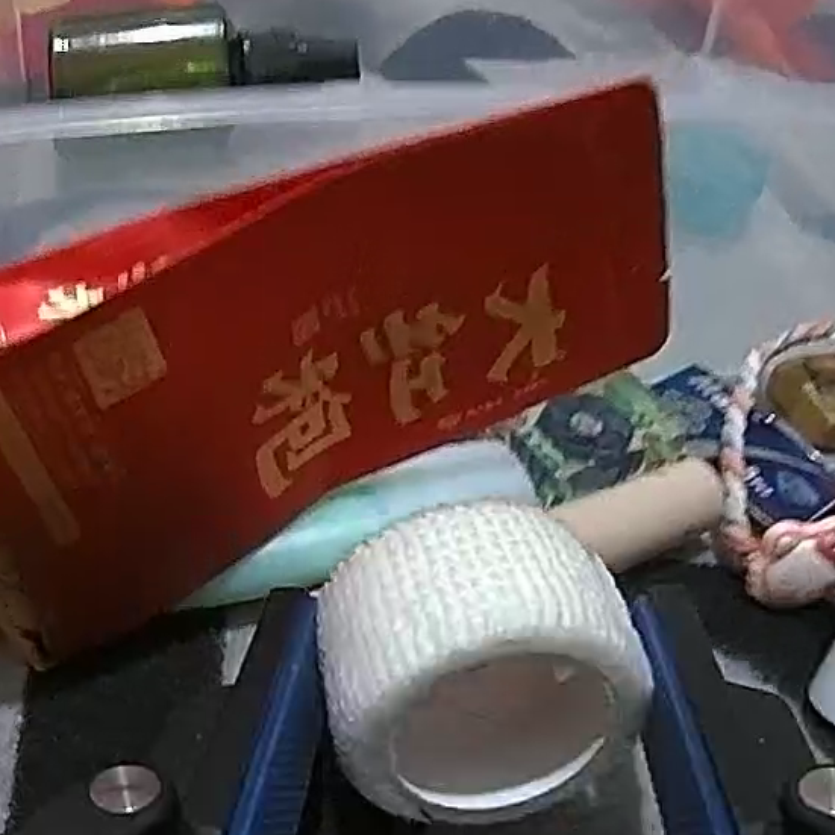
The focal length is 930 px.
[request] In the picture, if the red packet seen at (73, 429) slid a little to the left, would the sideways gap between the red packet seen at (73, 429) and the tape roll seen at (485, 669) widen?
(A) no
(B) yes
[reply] B
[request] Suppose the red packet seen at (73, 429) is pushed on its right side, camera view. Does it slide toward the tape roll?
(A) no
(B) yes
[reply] A
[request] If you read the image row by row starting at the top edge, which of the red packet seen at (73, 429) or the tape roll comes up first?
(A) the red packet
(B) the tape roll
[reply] A
